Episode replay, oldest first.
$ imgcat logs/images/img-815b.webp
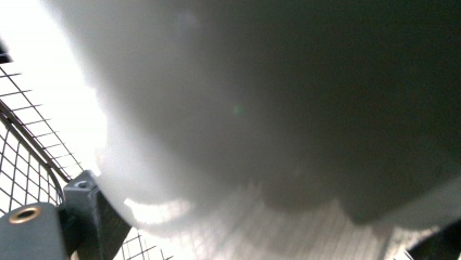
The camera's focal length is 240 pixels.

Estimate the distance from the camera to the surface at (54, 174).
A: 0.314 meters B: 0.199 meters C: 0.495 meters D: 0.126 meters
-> B: 0.199 meters
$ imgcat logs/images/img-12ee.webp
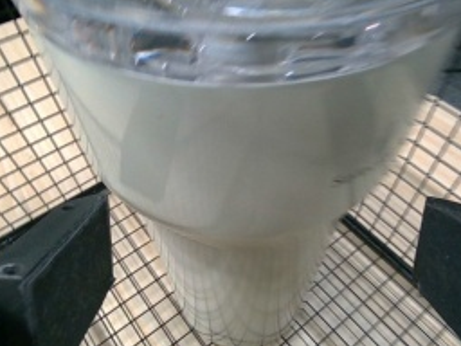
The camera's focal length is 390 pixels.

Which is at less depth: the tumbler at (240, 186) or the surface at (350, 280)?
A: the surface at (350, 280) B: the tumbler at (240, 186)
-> B: the tumbler at (240, 186)
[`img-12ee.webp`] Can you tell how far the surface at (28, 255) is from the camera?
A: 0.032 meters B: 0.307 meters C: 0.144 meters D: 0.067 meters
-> D: 0.067 meters
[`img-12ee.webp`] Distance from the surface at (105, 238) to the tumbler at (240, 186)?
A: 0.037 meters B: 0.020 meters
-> A: 0.037 meters
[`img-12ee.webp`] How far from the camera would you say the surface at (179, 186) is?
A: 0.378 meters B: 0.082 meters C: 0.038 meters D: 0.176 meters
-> B: 0.082 meters
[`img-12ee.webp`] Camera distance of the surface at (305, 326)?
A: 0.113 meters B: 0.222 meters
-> B: 0.222 meters
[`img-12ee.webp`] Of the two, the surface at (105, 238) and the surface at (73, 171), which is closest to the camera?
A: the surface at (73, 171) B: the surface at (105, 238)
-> B: the surface at (105, 238)
